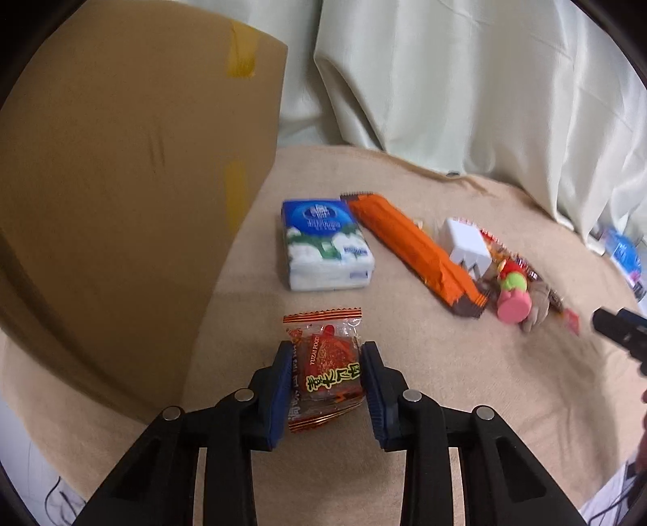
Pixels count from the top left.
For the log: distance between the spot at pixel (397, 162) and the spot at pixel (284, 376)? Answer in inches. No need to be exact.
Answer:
around 13 in
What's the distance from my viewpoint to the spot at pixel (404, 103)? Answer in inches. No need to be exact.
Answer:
around 11 in
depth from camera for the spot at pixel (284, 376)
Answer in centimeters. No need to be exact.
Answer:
around 9 cm
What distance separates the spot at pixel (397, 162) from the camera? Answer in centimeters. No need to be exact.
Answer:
around 33 cm
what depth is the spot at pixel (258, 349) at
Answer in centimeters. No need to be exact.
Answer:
around 13 cm
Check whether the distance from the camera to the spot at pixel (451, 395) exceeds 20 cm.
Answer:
no
